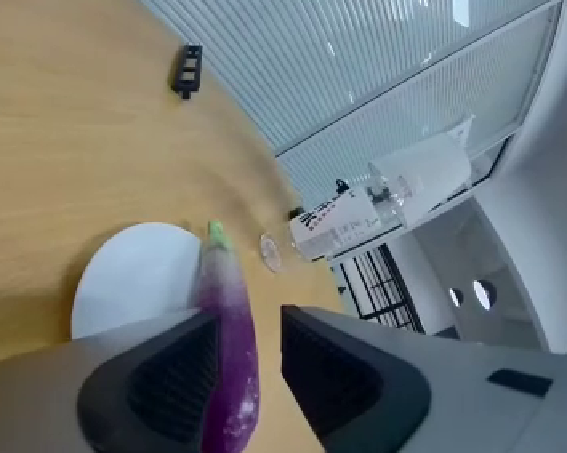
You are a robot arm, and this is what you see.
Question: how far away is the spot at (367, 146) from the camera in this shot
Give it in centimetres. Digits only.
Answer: 108.5

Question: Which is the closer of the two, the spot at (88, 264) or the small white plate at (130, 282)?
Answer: spot at (88, 264)

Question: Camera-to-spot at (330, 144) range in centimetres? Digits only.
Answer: 98.7

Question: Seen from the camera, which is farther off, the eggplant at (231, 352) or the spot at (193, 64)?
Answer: spot at (193, 64)

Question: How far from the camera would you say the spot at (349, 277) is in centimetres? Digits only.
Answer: 305.1

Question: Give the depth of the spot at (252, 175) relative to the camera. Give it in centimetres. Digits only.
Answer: 44.7

